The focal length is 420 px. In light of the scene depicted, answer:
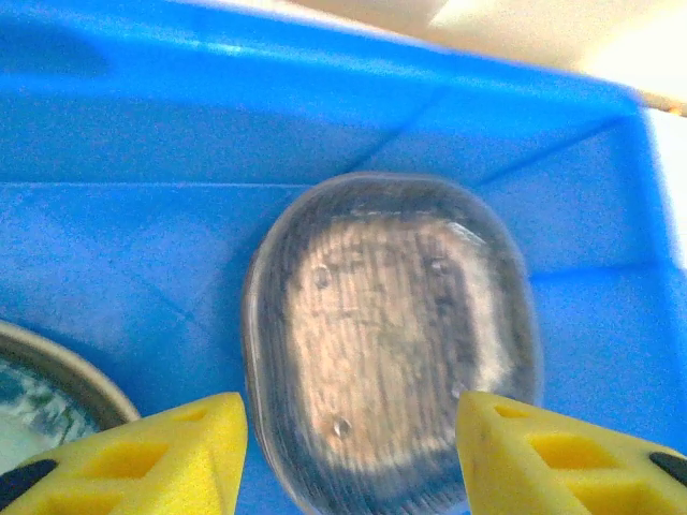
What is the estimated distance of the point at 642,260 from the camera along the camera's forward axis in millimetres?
174

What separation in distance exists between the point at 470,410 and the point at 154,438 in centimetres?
5.9

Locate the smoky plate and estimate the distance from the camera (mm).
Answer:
(392, 343), 197 mm

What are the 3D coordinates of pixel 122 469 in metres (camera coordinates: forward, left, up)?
(0.070, 0.037, -0.036)

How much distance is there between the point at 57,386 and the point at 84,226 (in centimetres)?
6.1

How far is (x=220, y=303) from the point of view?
0.579ft

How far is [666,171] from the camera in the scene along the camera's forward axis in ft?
1.176

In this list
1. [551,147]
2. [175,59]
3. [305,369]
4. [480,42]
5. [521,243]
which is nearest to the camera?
[175,59]

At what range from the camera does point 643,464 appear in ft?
0.200

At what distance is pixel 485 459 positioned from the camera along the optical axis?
7.6 centimetres

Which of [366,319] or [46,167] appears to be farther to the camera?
[366,319]

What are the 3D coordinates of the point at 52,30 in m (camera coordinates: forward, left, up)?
(0.087, 0.061, 0.047)

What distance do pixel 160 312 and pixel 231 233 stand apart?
0.142ft

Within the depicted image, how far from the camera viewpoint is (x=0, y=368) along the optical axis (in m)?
0.121

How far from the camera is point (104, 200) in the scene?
0.162 m

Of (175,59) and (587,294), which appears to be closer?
(175,59)

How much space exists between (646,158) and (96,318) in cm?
22.5

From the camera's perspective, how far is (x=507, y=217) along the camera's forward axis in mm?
228
